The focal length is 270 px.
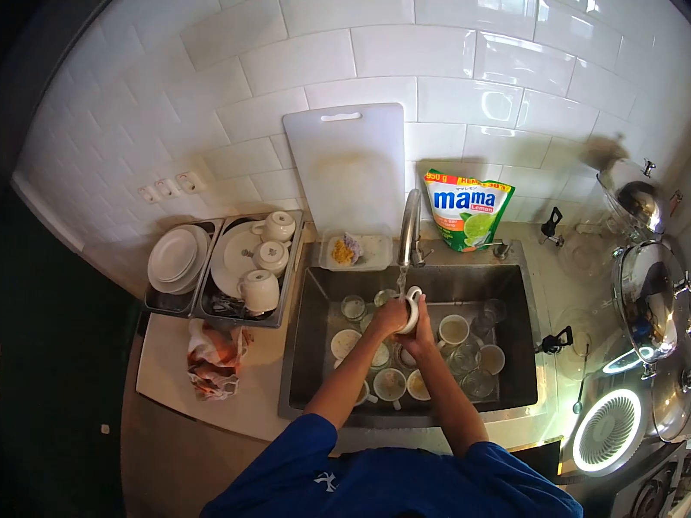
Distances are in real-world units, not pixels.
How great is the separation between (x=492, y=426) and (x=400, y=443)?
0.654 feet

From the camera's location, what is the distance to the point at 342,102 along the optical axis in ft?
1.398

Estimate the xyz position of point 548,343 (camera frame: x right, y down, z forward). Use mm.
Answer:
(406, 169, 400)

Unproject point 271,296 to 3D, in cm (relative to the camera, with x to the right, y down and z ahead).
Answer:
(-16.3, 8.2, 56.7)

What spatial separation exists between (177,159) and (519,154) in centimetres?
82.1

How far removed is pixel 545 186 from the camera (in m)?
0.505

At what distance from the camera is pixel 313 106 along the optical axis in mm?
438

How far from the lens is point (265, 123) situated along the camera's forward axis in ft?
1.557

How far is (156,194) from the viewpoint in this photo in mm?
667

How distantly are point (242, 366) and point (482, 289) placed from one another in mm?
726

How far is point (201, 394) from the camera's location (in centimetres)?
53.5

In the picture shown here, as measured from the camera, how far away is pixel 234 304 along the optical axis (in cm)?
63.1

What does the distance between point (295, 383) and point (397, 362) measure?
1.015ft

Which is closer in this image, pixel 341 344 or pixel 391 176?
pixel 391 176

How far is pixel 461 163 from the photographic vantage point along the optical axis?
20.17 inches

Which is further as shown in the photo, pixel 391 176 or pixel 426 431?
pixel 391 176

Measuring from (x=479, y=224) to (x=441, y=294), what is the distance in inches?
18.02

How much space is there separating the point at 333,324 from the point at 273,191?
43.7 cm

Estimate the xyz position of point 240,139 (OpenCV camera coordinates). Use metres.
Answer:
(-0.235, -0.262, 0.509)

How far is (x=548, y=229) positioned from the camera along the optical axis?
0.544 m
